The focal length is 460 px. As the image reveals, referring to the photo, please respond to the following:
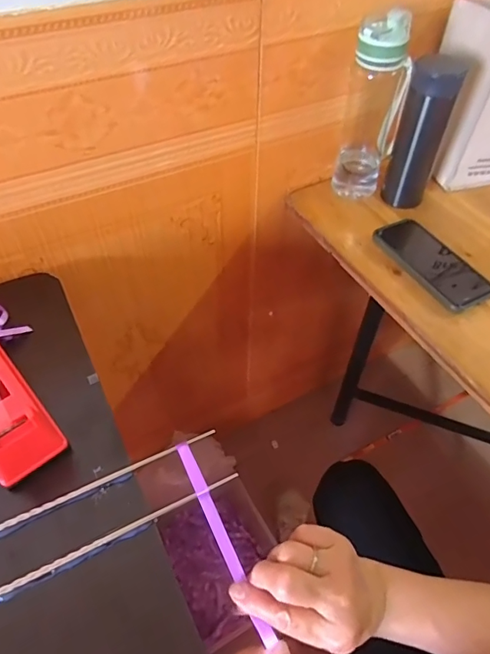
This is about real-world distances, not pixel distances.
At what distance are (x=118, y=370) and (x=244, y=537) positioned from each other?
0.504 metres

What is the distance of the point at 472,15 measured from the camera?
60.1 cm

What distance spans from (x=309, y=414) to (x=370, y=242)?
715 millimetres

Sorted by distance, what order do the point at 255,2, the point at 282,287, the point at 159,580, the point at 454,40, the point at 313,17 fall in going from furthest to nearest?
the point at 282,287 > the point at 454,40 > the point at 313,17 > the point at 255,2 > the point at 159,580

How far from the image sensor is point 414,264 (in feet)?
2.863

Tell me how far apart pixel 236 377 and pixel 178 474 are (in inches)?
10.15

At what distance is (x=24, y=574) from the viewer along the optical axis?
1.141 feet

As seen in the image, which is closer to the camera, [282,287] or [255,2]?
[255,2]

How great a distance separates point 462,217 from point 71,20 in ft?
1.848

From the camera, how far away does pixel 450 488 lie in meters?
1.432

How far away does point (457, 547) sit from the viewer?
144.2 centimetres

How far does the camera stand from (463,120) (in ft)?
2.186

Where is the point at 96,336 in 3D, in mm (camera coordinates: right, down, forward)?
(-242, 15, 744)

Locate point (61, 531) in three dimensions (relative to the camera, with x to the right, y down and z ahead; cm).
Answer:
(-15.0, 16.7, 36.9)

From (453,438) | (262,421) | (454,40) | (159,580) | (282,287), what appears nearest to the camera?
(159,580)

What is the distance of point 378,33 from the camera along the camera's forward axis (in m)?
0.547

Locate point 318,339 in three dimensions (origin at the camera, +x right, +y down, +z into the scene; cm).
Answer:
(19.3, 3.3, 119.9)

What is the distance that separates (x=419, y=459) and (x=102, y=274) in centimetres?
123.1

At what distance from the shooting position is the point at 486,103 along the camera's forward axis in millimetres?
631

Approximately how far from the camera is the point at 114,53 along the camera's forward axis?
1.555ft

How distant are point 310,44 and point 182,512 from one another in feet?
3.152

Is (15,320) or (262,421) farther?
(262,421)
